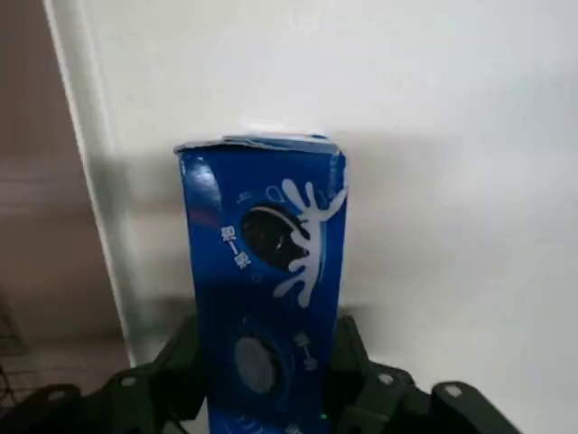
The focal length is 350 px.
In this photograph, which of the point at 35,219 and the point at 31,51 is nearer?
the point at 31,51

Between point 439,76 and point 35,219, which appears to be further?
point 35,219

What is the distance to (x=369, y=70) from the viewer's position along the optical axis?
0.152 metres

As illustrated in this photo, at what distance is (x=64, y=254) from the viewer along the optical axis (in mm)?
186

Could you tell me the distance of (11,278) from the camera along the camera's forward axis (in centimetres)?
19.2

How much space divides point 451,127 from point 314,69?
0.066 metres

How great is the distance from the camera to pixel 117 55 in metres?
0.157

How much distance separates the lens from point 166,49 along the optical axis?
6.12 inches

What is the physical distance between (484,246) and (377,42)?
0.354ft

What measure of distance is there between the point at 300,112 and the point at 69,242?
0.139 m

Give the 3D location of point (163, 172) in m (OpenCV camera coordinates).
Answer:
(-0.063, -0.024, 0.170)

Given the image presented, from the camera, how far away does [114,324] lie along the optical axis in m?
0.196

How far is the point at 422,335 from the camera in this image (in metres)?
0.184

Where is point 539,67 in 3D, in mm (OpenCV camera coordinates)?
(106, -65, 148)

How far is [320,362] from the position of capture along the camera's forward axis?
0.366 ft

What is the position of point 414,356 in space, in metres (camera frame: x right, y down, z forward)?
(0.067, 0.074, 0.188)

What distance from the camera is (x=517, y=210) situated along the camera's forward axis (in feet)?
0.538

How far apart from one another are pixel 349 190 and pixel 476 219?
62mm

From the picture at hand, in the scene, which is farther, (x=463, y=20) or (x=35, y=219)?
(x=35, y=219)

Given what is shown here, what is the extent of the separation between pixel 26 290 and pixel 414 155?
0.718 feet

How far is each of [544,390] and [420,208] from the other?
126 millimetres
